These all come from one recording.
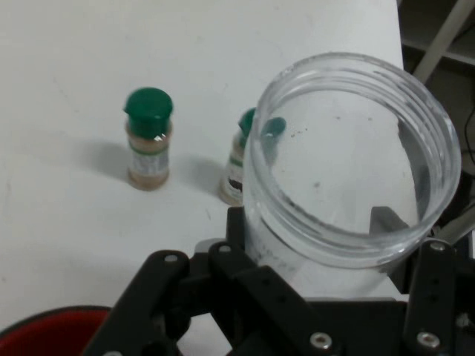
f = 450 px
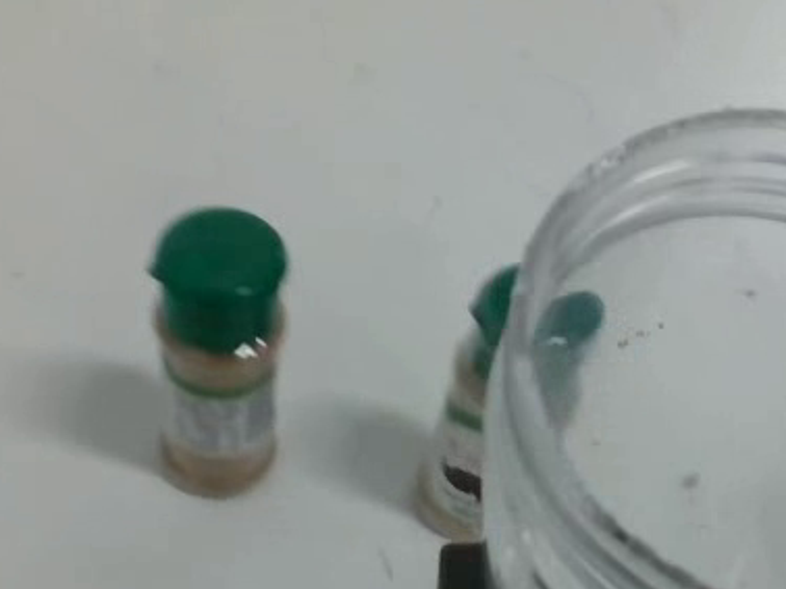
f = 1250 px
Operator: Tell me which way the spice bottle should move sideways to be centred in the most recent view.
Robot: Right
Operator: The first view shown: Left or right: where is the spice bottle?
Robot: Left
